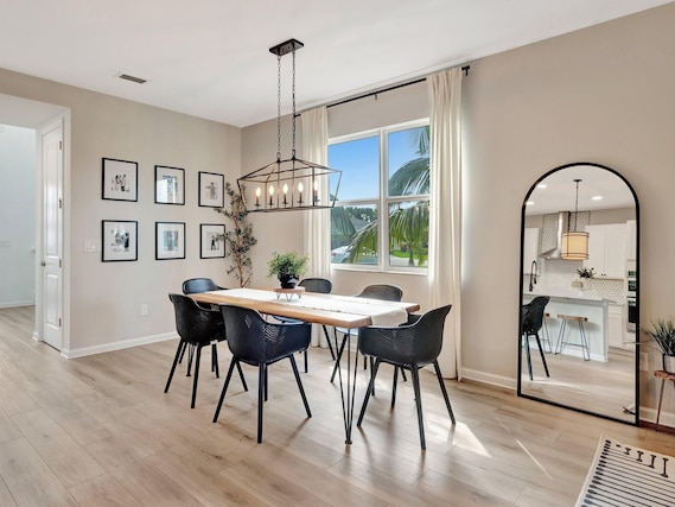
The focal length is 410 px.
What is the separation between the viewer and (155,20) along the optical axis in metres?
3.01

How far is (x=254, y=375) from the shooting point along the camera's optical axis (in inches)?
150

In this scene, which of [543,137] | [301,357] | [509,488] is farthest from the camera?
[301,357]

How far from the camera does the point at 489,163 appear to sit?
3.65 meters

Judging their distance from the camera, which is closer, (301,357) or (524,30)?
(524,30)

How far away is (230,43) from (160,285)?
309cm

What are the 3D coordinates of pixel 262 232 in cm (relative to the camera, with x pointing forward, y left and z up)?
(571, 106, 30)

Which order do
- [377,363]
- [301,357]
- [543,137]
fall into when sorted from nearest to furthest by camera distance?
[377,363], [543,137], [301,357]

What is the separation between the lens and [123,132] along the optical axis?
470cm

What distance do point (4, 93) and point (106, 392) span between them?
119 inches

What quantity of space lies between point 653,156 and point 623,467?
206 centimetres

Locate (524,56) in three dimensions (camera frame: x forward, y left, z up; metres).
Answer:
(3.45, -1.56, 1.64)

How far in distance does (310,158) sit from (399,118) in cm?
120

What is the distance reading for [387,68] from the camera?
3907 millimetres

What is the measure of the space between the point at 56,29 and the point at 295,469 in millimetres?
3644

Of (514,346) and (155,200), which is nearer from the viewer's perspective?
(514,346)

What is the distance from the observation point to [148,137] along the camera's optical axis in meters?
4.94

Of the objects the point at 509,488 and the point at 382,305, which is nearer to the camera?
the point at 509,488

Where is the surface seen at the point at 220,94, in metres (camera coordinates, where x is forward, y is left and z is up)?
(4.60, 1.34, 1.81)

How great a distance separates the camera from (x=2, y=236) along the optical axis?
7215mm

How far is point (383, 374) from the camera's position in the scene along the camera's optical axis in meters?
3.89

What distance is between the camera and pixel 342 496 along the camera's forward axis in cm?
203

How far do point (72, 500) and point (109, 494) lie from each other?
0.16 metres
